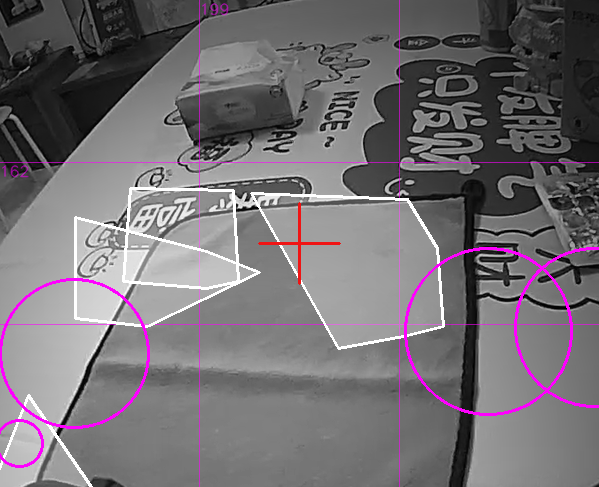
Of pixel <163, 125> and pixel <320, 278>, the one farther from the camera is pixel <163, 125>.
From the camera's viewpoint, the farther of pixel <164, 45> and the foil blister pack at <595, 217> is pixel <164, 45>.
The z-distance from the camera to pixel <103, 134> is 76.8 cm.
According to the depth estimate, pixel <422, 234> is 42.8 cm from the camera.
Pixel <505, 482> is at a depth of 27.0 cm.
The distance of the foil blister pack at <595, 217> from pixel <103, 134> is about 66.5 cm.
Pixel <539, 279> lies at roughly 37.3 cm from the camera.
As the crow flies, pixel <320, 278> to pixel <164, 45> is 223.7 cm.
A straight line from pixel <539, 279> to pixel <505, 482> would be 16.3 cm long.
